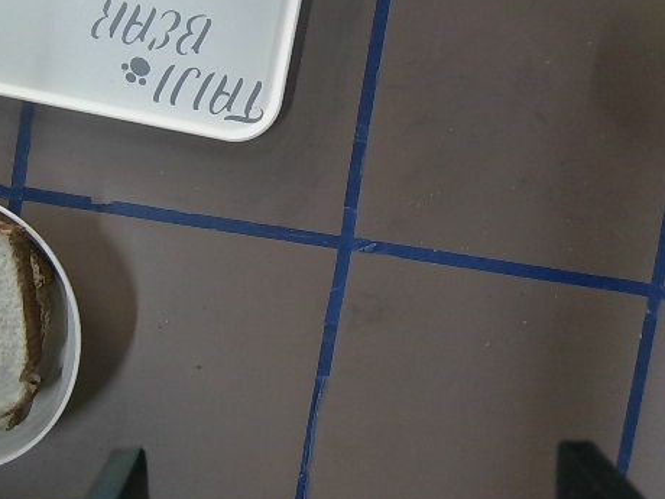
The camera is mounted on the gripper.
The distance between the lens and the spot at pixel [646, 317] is 20.3 inches.
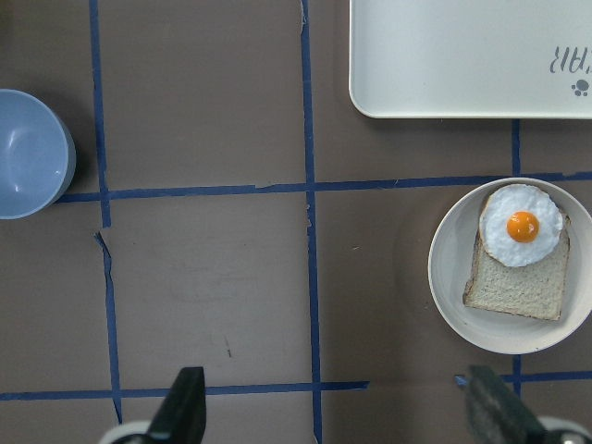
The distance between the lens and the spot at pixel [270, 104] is 19.3 inches.
